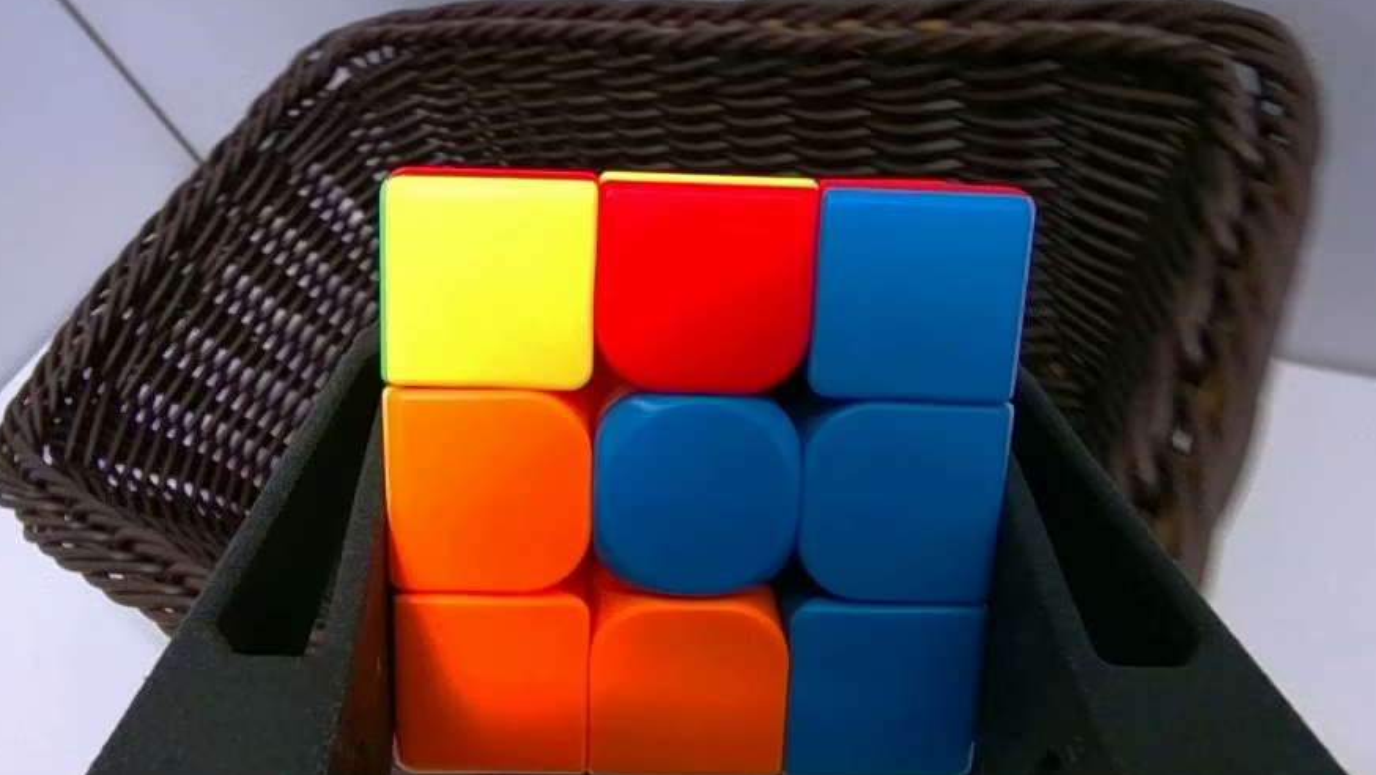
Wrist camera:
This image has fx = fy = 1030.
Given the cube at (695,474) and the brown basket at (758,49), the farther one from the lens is the brown basket.
